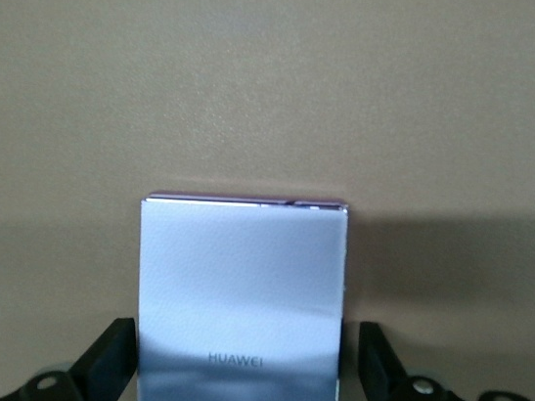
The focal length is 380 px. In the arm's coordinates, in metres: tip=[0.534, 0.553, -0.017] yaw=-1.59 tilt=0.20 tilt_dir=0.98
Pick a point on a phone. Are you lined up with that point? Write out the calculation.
Phone: pixel (241, 293)
Spot straight below the gripper: (250, 330)
Gap right in the image ≈ 0.004 m
Gap up in the image ≈ 0.024 m
Image right, in the arm's axes = (cos(yaw), sin(yaw)) = (cos(-1.59), sin(-1.59)) = (-0.019, -1.000)
Image up, in the arm's axes = (-sin(yaw), cos(yaw)) = (1.000, -0.019)
Move = gap right × image right + gap up × image up = 0.004 × (-0.019, -1.000) + 0.024 × (1.000, -0.019) = (0.024, -0.004) m
New position = tip + move = (0.534, 0.553) + (0.024, -0.004) = (0.558, 0.549) m
Length of the move = √(0.024² + (-0.004)²) = 0.024 m
Lined up (within 0.02 m)? 0.024 ≥ 0.02, so no
